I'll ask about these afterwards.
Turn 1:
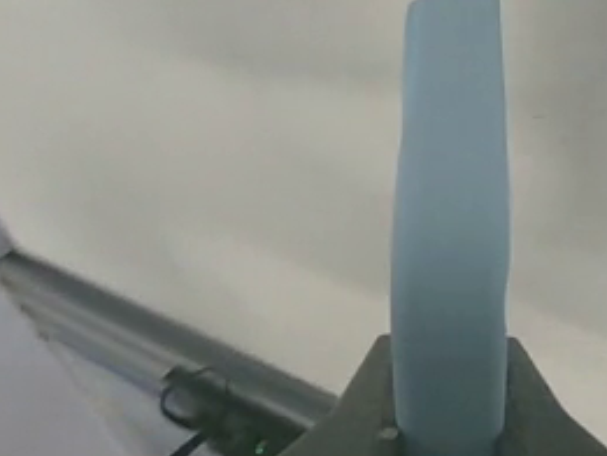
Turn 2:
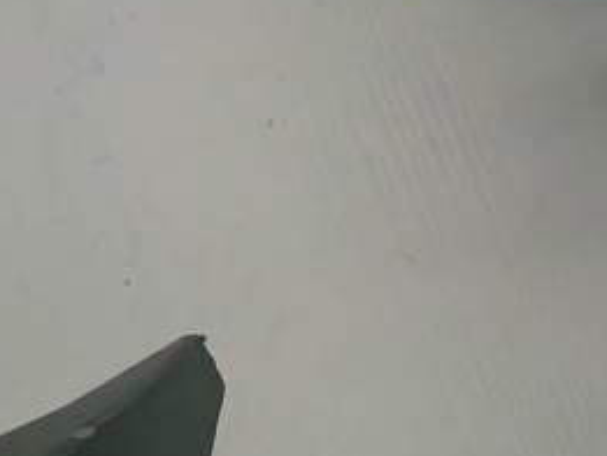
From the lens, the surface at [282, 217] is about 33.5 centimetres away.
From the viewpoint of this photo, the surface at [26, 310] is 42.9 centimetres away.
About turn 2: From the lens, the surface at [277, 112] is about 32.2 centimetres away.
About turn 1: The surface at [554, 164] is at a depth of 22.8 centimetres.
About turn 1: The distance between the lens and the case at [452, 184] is 8.7 centimetres.
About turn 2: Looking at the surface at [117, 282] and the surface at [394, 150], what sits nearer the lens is the surface at [394, 150].
